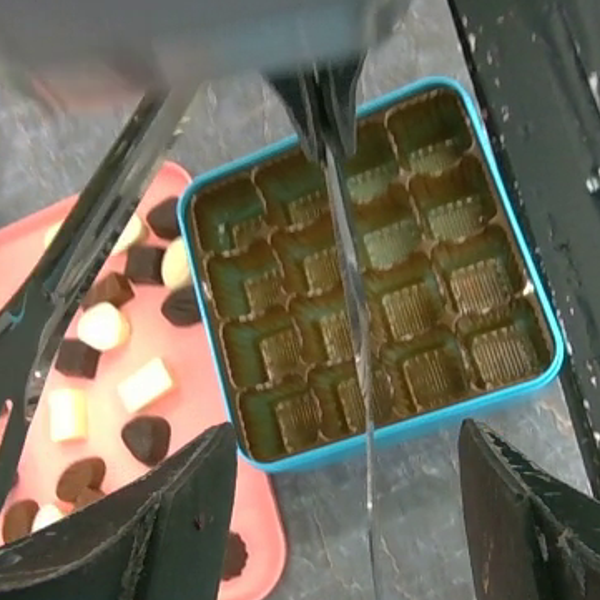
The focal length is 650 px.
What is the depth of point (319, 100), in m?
0.175
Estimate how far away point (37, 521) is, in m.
0.434
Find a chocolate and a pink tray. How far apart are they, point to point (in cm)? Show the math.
Chocolate: at (147, 434), depth ≈ 42.3 cm
Pink tray: at (2, 256), depth ≈ 49.2 cm
Offset in the image plane ≈ 18.4 cm
Depth offset = 49.2 - 42.3 = 6.9 cm
Total distance = √(offset in the image plane² + depth offset²) = √(18.4² + 6.9²) = 19.7 cm
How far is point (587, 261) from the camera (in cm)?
38.0
